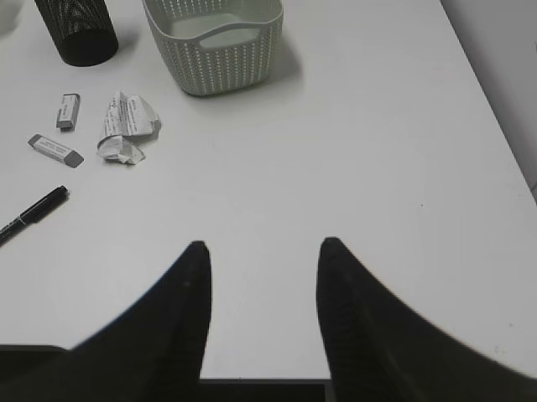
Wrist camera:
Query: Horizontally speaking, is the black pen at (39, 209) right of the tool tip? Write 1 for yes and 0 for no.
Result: 0
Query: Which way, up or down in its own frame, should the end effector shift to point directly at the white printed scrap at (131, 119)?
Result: Down
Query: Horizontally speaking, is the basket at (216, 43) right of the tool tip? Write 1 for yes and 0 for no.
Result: 0
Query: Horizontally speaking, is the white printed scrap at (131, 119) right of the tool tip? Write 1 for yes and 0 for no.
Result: 0
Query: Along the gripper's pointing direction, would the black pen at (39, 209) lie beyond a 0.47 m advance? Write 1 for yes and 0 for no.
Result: 0
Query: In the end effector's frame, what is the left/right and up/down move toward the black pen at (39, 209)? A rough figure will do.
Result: Left 21 cm and down 11 cm
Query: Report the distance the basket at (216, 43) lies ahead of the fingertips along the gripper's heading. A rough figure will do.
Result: About 41 cm
